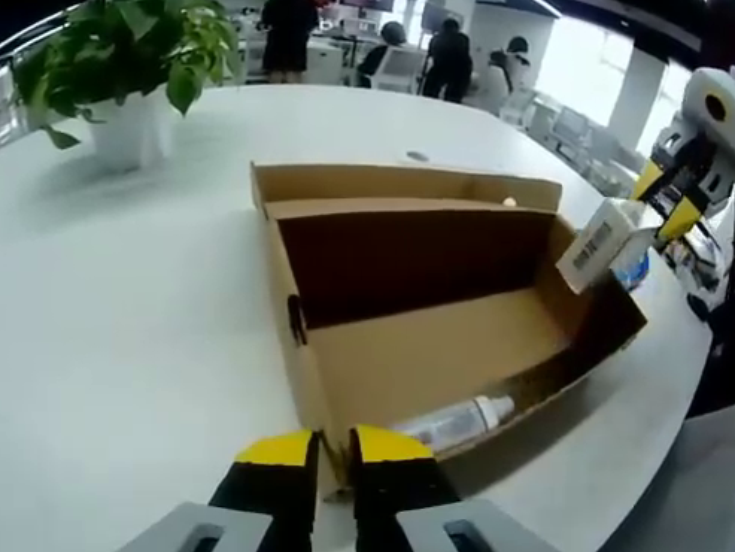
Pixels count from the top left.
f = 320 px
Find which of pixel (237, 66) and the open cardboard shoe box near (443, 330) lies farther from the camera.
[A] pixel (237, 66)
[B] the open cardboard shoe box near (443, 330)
A
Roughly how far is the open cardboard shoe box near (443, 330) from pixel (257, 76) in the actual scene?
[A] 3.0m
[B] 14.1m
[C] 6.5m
A
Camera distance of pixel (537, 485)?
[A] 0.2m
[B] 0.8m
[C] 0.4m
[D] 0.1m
A
